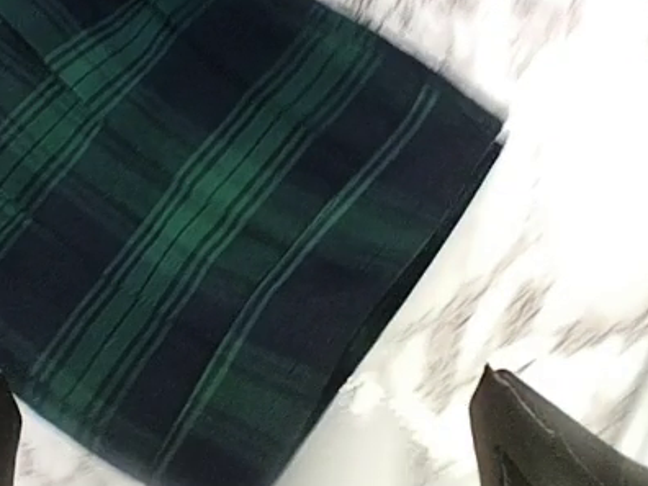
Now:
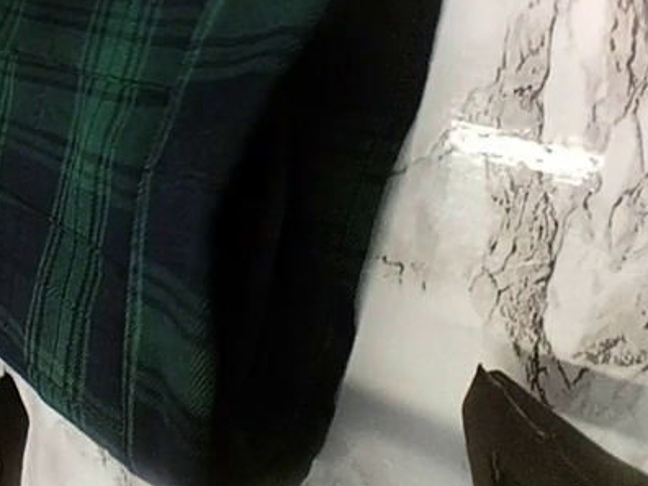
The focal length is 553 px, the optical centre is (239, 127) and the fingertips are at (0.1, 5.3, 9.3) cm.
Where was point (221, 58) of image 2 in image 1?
[338, 249]
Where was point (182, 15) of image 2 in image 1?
[297, 197]
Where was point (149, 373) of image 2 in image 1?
[221, 416]
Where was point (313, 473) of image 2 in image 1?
out of view
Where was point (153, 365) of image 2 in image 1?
[228, 411]
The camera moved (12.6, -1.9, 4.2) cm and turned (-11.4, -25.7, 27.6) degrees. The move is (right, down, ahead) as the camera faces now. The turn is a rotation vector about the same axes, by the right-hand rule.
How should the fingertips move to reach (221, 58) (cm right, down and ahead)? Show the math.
Match in image 1: (338, 249)
Lens distortion: small
With the camera's turn undone = (338, 249) rotated by (11.4, 25.7, -27.6) degrees = (656, 14)
Parallax in x = 656 − 221 = 435 px
Pixels from centre = 656 − 239 = 417 px
Depth = (focal length × move right − pixels from centre × move ahead) / parallax = (553 × 12.6 − 417 × 4.2) / 435 = (6967.8 − 1751.4) / 435 = 5216.4 / 435 = 12.0 cm
Right of the camera = (x − centre x) × depth / focal length = (221 − 239) × 12.0 / 553 = -0.4 cm
Down from the camera = (y − centre y) × depth / focal length = (58 − 127) × 12.0 / 553 = -1.5 cm
Offset = (right, down, depth) − fingertips = (-0.4, -1.5, 12.0) − (0.1, 5.3, 9.3) = (-0.5, -6.8, 2.7) cm
If I closed now, would that point be between the fingertips? no
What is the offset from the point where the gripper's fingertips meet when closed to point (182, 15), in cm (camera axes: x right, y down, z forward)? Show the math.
Match in image 1: (297, 197)
Lens distortion: small
With the camera's turn undone = (297, 197) rotated by (11.4, 25.7, -27.6) degrees = (574, -17)
Parallax in x = 574 − 182 = 392 px
Pixels from centre = 574 − 239 = 335 px
Depth = (focal length × move right − pixels from centre × move ahead) / parallax = (553 × 12.6 − 335 × 4.2) / 392 = (6967.8 − 1407) / 392 = 5560.8 / 392 = 14.2 cm
Right of the camera = (x − centre x) × depth / focal length = (182 − 239) × 14.2 / 553 = -1.5 cm
Down from the camera = (y − centre y) × depth / focal length = (15 − 127) × 14.2 / 553 = -2.9 cm
Offset = (right, down, depth) − fingertips = (-1.5, -2.9, 14.2) − (0.1, 5.3, 9.3) = (-1.6, -8.2, 4.9) cm
If I closed now, would that point be between the fingertips? no
